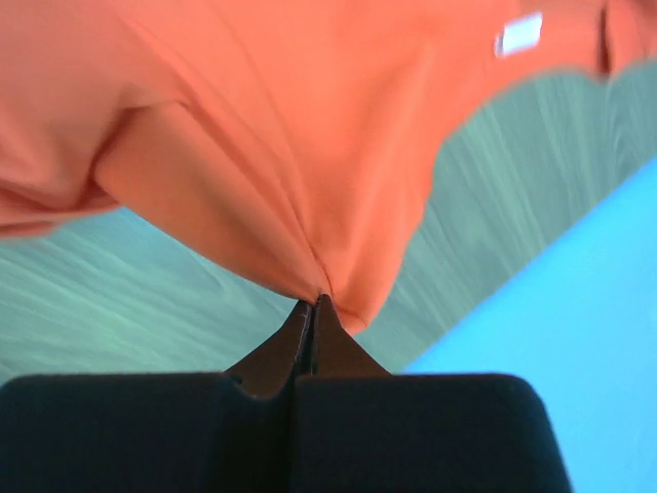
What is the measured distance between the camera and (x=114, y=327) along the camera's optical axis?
231 mm

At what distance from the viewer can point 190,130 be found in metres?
0.162

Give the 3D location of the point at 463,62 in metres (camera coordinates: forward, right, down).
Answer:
(0.223, 0.074, -0.104)

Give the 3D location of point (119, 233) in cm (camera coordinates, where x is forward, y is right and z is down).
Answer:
(20.3, -10.7, -0.8)

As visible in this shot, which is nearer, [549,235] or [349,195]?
[349,195]

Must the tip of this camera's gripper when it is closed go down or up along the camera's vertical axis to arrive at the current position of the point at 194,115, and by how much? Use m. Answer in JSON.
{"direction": "up", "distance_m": 0.075}

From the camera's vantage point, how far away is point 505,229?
0.319 meters

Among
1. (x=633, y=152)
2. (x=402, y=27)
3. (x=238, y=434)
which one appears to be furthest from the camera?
(x=633, y=152)

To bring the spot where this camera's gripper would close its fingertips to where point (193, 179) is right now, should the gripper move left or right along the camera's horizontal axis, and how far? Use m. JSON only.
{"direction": "left", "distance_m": 0.050}

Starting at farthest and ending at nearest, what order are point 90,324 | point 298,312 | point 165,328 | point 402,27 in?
point 165,328 > point 90,324 > point 402,27 > point 298,312

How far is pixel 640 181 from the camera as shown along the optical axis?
14.21 inches

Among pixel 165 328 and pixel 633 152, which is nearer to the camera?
pixel 165 328

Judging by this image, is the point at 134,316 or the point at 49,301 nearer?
the point at 49,301

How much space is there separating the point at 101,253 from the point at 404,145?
17.2 centimetres

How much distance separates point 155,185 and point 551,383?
343mm

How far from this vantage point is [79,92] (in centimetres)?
15.1

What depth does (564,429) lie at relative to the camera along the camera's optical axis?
31.5 centimetres

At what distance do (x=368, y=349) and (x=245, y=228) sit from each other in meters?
0.201

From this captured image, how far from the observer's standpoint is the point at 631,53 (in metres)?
0.269

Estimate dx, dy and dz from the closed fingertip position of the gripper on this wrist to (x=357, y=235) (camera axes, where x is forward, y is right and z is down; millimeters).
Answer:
(74, 21, -27)

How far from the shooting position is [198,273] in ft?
0.763

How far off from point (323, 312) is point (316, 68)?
12.9cm

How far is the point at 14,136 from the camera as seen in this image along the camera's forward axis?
0.149m

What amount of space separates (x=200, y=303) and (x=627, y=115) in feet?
1.114

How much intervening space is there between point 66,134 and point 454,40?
190 mm

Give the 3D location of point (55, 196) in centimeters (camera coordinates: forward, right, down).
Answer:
(16.8, -11.6, -2.2)

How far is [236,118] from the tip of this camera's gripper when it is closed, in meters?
0.093
